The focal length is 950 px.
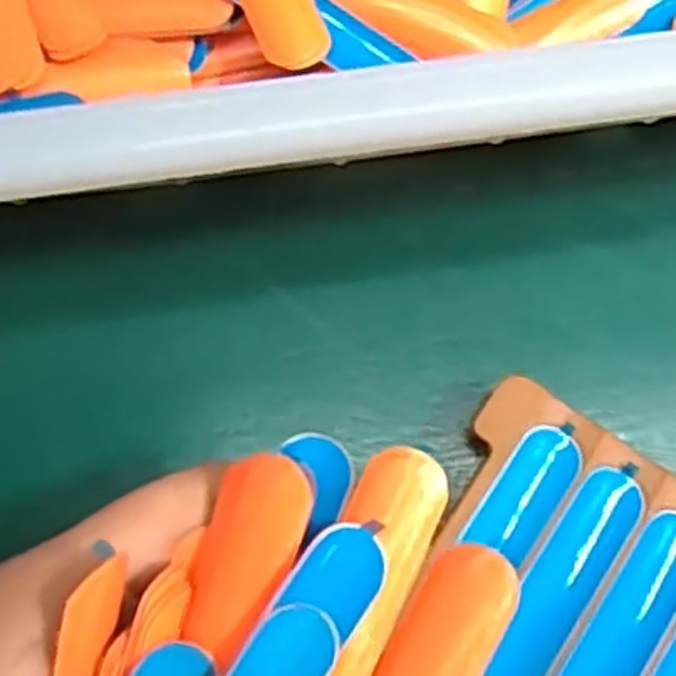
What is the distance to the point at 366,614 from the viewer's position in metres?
0.159

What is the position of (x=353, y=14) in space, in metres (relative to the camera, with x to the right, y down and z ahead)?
(0.004, -0.079, 0.227)

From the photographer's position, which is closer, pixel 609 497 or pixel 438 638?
pixel 438 638

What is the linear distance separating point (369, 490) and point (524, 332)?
0.255ft

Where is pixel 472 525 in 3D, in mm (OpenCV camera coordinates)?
(29, 40, 205)

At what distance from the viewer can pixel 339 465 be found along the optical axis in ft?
0.550

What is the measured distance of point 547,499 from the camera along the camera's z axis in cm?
20.8

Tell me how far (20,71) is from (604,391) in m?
0.157

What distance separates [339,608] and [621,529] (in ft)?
0.255

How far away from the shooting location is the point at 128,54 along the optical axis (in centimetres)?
22.9

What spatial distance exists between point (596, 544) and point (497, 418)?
34 mm

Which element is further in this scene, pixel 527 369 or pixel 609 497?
pixel 527 369

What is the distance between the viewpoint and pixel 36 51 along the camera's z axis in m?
0.226

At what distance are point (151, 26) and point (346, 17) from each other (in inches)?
1.86

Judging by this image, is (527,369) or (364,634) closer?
(364,634)

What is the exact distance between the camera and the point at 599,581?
0.669 feet

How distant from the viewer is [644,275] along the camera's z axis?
22.8 centimetres

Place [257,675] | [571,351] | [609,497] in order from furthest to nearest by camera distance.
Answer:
[571,351]
[609,497]
[257,675]

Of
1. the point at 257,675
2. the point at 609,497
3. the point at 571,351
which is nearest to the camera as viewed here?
the point at 257,675

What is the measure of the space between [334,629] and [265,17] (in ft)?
0.460

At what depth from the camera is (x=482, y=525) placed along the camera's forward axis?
8.09 inches

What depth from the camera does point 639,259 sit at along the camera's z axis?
0.750 feet

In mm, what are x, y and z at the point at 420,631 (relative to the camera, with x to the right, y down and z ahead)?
(14, 48, 162)
